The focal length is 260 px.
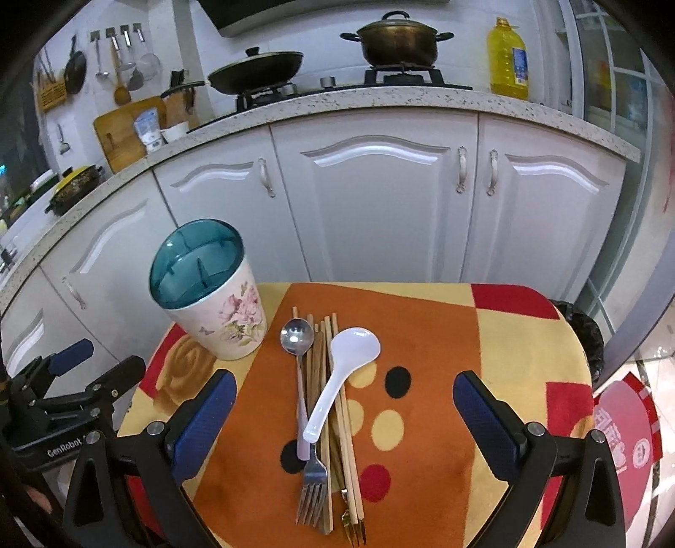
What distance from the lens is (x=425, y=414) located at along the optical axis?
22.5cm

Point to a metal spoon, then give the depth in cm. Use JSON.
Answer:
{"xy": [296, 335], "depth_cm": 28.7}

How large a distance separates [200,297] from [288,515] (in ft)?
0.72

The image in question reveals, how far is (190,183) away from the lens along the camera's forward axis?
2.026 feet

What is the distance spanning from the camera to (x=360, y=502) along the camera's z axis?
0.566ft

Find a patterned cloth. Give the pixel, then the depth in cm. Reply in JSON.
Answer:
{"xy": [422, 321], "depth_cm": 30.4}

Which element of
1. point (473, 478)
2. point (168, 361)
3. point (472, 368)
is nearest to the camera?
point (473, 478)

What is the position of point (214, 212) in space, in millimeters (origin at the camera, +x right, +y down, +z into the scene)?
(-377, -259, 684)

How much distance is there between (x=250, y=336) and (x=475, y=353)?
0.26m

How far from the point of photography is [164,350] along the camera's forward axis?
0.33m

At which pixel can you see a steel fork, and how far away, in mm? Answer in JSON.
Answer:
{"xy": [313, 485], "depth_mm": 184}

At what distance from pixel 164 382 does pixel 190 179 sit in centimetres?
59.6

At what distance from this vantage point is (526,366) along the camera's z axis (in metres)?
0.23

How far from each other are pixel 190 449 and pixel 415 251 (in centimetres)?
65.2

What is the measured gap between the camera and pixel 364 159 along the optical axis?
501mm

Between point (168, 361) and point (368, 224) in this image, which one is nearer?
point (168, 361)

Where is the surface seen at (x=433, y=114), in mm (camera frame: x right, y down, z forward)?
(183, -361, 388)

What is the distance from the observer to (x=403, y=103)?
37.1 cm

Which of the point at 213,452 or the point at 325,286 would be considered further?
the point at 325,286

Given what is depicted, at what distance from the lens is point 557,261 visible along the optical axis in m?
0.53

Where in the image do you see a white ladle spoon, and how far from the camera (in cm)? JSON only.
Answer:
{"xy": [338, 380], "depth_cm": 24.5}
